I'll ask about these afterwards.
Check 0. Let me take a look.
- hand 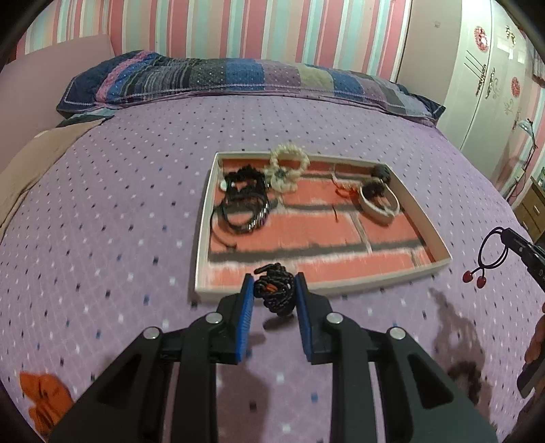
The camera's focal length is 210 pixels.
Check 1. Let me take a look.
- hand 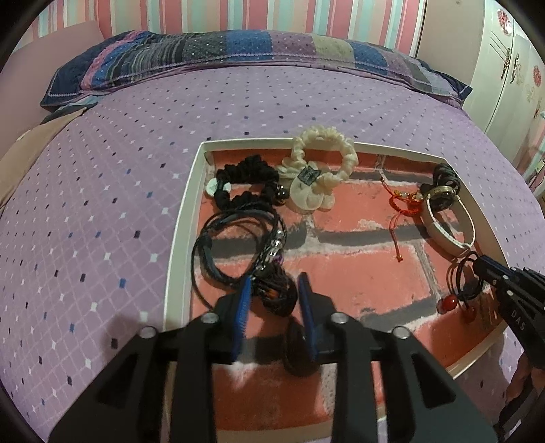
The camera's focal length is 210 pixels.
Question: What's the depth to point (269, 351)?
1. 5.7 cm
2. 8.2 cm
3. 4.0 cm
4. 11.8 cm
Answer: 4.

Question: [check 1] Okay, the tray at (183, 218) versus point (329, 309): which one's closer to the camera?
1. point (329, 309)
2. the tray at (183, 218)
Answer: 1.

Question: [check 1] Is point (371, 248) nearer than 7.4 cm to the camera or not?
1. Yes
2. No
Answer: 2.

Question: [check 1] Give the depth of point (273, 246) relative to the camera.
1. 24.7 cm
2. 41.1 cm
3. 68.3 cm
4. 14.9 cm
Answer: 4.

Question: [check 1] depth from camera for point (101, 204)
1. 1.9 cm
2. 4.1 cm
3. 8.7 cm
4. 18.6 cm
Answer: 4.

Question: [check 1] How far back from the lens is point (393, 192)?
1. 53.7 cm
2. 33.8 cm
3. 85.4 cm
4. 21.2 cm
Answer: 4.

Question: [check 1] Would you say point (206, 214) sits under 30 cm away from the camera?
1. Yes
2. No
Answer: 1.

